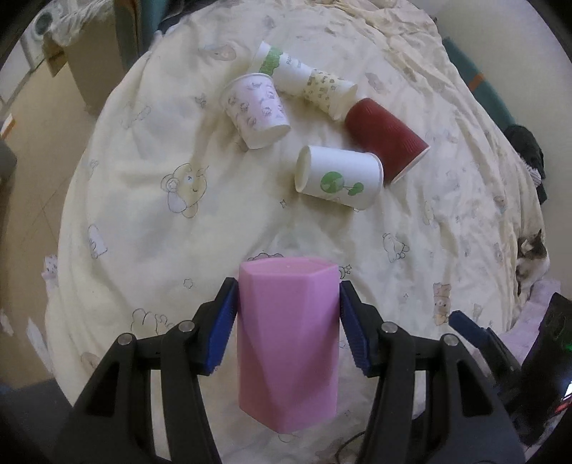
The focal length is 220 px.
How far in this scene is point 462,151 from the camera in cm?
42.8

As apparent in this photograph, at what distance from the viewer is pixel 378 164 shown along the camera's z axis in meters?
0.220

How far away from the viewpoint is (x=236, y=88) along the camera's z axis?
0.195 m

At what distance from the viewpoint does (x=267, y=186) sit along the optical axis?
241 mm

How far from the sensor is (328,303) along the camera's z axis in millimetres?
97

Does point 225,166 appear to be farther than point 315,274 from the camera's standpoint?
Yes

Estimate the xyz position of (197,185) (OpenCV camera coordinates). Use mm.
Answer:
(-94, -46, 214)

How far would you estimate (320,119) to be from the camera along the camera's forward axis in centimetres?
29.5

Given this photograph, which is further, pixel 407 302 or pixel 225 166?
pixel 407 302

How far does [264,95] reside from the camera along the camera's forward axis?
0.202 metres

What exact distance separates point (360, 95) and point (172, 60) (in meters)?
0.275

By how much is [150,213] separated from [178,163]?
2.38 inches

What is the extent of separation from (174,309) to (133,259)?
0.059 metres

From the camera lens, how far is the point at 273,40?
30.1 centimetres

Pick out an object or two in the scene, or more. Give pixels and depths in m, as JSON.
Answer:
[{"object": "red cup", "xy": [384, 137], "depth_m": 0.258}, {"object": "pink cup", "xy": [287, 342], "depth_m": 0.090}, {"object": "white cup", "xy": [340, 176], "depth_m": 0.211}, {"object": "lilac cup", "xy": [256, 108], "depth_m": 0.201}, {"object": "bed", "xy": [150, 199], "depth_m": 0.178}]

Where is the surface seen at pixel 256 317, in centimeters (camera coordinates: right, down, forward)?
(-1.4, 4.0, 9.3)

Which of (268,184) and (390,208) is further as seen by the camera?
(390,208)

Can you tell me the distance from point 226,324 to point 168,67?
0.299m
